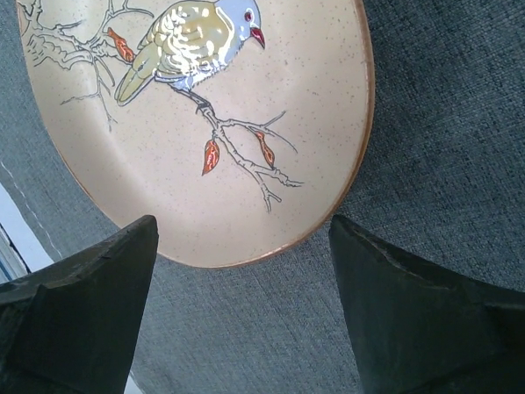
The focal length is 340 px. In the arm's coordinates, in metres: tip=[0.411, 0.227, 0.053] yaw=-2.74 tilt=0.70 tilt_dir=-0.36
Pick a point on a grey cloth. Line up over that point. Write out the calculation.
Grey cloth: at (438, 189)
Spot straight below the gripper: (262, 204)
Offset right in the image ~ 0.070 m
Offset up in the image ~ 0.018 m
Image right, in the arm's axes = (cos(yaw), sin(yaw)) = (cos(-2.74), sin(-2.74)) = (-0.920, -0.391)
Image up, in the arm's axes = (-sin(yaw), cos(yaw)) = (0.391, -0.920)
Move = offset right * image right + offset up * image up = 0.070 * (-0.920, -0.391) + 0.018 * (0.391, -0.920) = (-0.057, -0.044) m
New position = tip + move = (0.411, 0.227) + (-0.057, -0.044) = (0.354, 0.183) m
Distance to move = sqrt((-0.057)**2 + (-0.044)**2) = 0.072 m
Lined up already (within 0.02 m)? 0.072 >= 0.02, so no
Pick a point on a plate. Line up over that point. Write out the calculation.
Plate: at (205, 99)
Spot straight below the gripper: (262, 204)
Offset right in the image ~ -0.036 m
Offset up in the image ~ 0.045 m
Image right, in the arm's axes = (cos(yaw), sin(yaw)) = (cos(-2.74), sin(-2.74)) = (-0.920, -0.391)
Image up, in the arm's axes = (-sin(yaw), cos(yaw)) = (0.391, -0.920)
Move = offset right * image right + offset up * image up = -0.036 * (-0.920, -0.391) + 0.045 * (0.391, -0.920) = (0.051, -0.027) m
New position = tip + move = (0.411, 0.227) + (0.051, -0.027) = (0.462, 0.200) m
Distance to move = sqrt(0.051**2 + (-0.027)**2) = 0.058 m
Lined up already (within 0.02 m)? 0.058 >= 0.02, so no
